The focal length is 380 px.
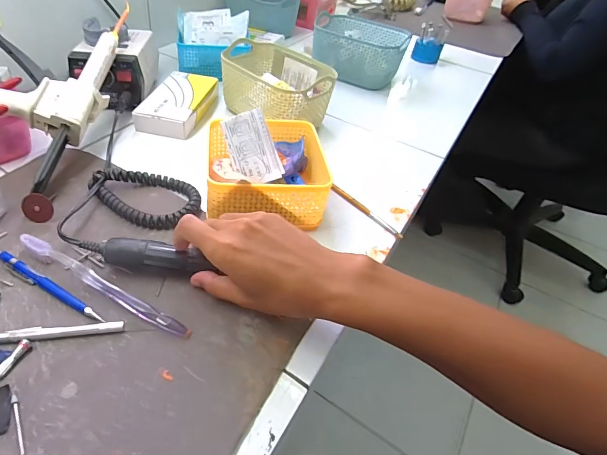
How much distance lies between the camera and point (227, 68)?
537 mm

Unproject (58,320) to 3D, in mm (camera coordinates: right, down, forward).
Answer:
(-207, 78, 299)

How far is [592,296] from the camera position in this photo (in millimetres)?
1590

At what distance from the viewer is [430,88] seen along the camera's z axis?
33.57 inches

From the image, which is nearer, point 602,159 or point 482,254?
point 602,159

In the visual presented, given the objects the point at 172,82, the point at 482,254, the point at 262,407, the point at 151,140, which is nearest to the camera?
the point at 262,407

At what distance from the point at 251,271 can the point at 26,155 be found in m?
0.374

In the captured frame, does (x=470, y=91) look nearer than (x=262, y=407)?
No

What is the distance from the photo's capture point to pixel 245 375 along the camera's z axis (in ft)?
0.984

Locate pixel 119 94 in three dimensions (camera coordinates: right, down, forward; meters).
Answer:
(-0.273, -0.198, 0.515)

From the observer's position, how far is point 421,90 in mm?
861

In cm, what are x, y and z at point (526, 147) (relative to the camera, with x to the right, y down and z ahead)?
(70.8, -26.7, 133.0)

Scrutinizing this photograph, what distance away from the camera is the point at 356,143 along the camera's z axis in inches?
24.61

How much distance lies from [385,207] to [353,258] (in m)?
0.181

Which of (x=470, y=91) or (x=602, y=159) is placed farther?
(x=602, y=159)

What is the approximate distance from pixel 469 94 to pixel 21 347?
874 mm

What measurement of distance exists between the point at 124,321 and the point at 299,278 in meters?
0.152

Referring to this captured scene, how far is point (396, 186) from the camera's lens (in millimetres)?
520

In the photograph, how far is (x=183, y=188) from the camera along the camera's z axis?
0.425 metres

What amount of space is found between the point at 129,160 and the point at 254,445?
38.3 centimetres

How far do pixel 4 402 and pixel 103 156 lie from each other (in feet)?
0.985

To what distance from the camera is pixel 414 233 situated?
1656 mm

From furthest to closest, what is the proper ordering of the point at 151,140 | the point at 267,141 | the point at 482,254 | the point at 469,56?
the point at 482,254 → the point at 469,56 → the point at 151,140 → the point at 267,141
